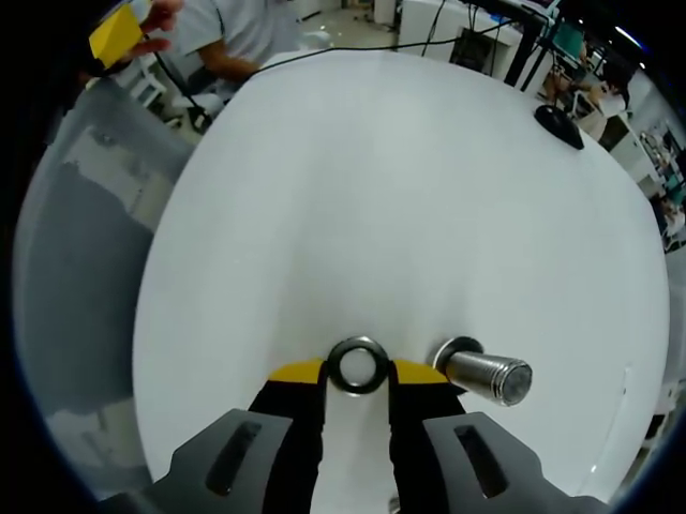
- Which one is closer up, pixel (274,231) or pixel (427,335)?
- Pixel (427,335).
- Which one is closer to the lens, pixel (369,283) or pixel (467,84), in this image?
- Pixel (369,283).
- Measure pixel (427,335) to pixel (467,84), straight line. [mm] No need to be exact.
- 318 mm.
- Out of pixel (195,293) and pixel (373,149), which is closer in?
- Pixel (195,293).
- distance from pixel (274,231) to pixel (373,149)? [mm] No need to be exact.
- 99 mm.
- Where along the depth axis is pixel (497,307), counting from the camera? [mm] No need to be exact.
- 127 mm.
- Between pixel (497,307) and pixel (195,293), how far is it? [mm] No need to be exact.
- 209 mm.
